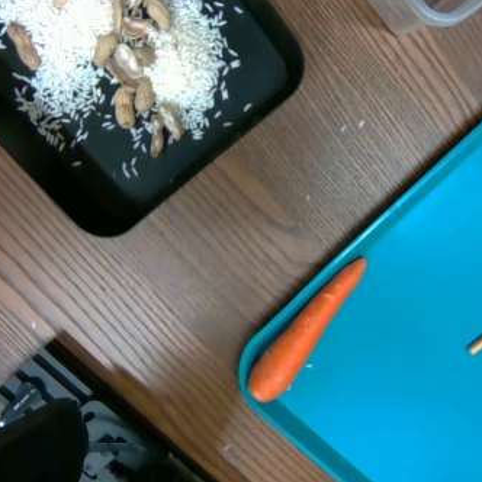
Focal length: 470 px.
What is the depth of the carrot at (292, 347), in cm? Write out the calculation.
True span ≈ 13.0 cm
Endpoints: (256, 398), (354, 261)
Span in pixels = √((354 - 256)² + (398 - 261)²) = 168 px
Depth = focal length × true span / span in pixels = 470 × 13.0 / 168 = 36.4 cm
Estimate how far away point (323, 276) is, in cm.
35.7
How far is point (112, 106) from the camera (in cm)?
32.3
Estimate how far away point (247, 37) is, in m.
0.316
